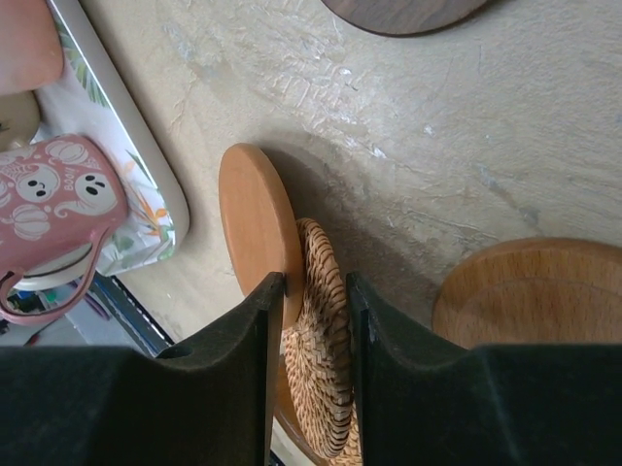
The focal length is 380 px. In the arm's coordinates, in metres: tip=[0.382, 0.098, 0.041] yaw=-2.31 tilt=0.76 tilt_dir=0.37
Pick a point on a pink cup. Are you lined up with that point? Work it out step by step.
Pink cup: at (63, 203)
Spot straight below the gripper: (314, 278)
Gap right in the picture ≈ -0.223 m
Gap up in the picture ≈ -0.033 m, after correcting for the viewing angle (in raw pixels, the point is above the landing spot)
Picture right, in the arm's axes = (cos(yaw), sin(yaw)) = (cos(-2.31), sin(-2.31)) = (-0.674, -0.739)
Picture up, in the arm's axes = (-sin(yaw), cos(yaw)) = (0.739, -0.674)
Move = gap right × picture right + gap up × picture up = -0.223 × (-0.674, -0.739) + (-0.033) × (0.739, -0.674) = (0.126, 0.187) m
Target = tip + move = (0.382, 0.098) + (0.126, 0.187) = (0.508, 0.285) m
Distance to move = √(0.126² + 0.187²) = 0.225 m
Lined up (within 0.02 m)? 0.225 ≥ 0.02, so no
